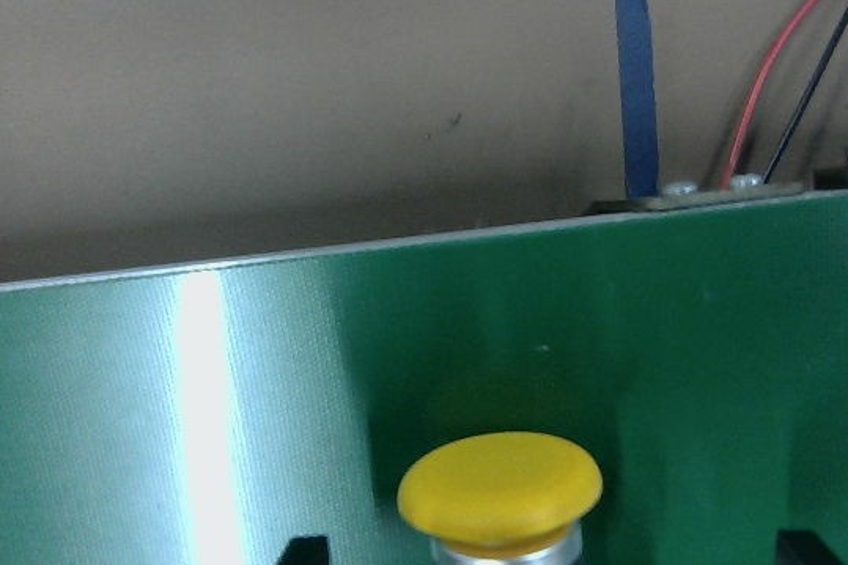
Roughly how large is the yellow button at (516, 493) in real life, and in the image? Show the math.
Actual span ≈ 4.0 cm
Edge pixels: (400, 510), (601, 481)
Apparent span = sqrt((601 - 400)^2 + (510 - 481)^2) = 203 px
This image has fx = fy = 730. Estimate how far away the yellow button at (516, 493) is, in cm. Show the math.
Depth = focal length * actual span / apparent span = 730 * 4.0 / 203 = 14.4 cm
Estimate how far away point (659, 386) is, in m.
0.160
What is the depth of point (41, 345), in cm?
16.1
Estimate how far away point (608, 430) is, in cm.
16.1
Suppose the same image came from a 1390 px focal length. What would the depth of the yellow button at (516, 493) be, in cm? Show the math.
Depth = focal length * actual span / apparent span = 1390 * 4.0 / 203 = 27.4 cm
